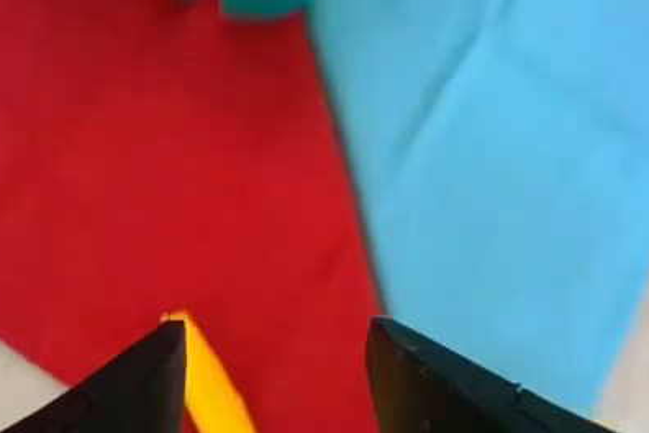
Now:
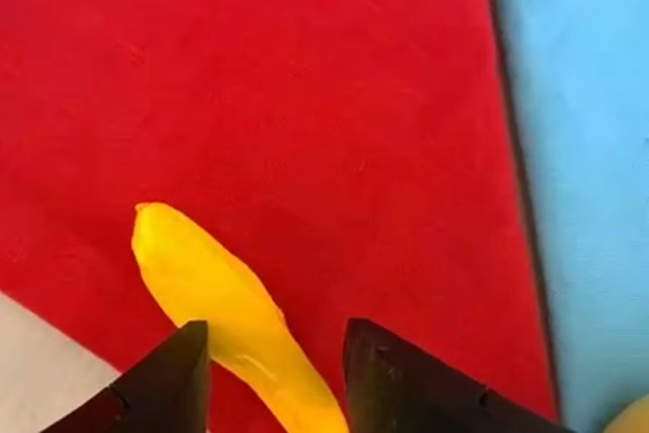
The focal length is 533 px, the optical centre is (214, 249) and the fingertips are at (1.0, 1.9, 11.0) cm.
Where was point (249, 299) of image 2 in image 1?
[224, 391]
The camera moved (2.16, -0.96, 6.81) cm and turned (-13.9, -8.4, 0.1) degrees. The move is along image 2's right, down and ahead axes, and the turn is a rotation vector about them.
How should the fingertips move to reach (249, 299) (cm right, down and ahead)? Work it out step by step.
Same point in image 1: (224, 391)
Lens distortion: small
Corrected for the turn = (224, 391) rotated by (13.9, 8.4, -0.1) degrees = (302, 259)
Shift in x = 302 − 249 = 53 px
Pixels from centre = 302 − 214 = 88 px
Depth = (focal length × move right − pixels from centre × move ahead) / shift = (533 × 2.16 − 88 × 6.81) / 53 = (1151.28 − 599.28) / 53 = 552 / 53 = 10.4 cm
Right of the camera = (x − centre x) × depth / focal length = (249 − 214) × 10.4 / 533 = 0.7 cm
Down from the camera = (y − centre y) × depth / focal length = (299 − 249) × 10.4 / 533 = 1.0 cm
From the fingertips = (right, down, depth) − fingertips = (0.7, 1.0, 10.4) − (1.0, 1.9, 11.0) = (-0.3, -0.9, -0.6) cm
Between the fingers? maybe
